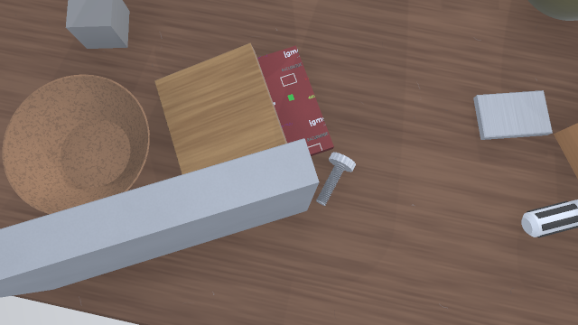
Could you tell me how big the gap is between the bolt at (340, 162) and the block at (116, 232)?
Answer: 0.8 centimetres.
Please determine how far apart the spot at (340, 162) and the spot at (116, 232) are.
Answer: 16.2 centimetres.
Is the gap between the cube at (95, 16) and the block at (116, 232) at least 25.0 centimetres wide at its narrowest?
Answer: No.
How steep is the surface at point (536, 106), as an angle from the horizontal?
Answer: 0°.
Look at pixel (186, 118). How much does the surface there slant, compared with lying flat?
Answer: 9°.
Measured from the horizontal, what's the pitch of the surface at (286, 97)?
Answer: 0°.
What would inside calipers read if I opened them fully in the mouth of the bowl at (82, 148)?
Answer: 9.6 centimetres.
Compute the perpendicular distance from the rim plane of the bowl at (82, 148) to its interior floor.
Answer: 2.9 centimetres.
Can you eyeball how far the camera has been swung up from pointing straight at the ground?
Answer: 12°.
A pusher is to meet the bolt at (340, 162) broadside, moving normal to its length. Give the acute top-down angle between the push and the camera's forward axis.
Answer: 62°.
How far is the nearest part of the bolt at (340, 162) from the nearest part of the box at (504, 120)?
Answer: 9.8 centimetres.
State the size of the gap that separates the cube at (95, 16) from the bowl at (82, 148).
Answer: 3.7 centimetres.
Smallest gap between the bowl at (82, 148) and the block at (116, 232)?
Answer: 1.6 centimetres.
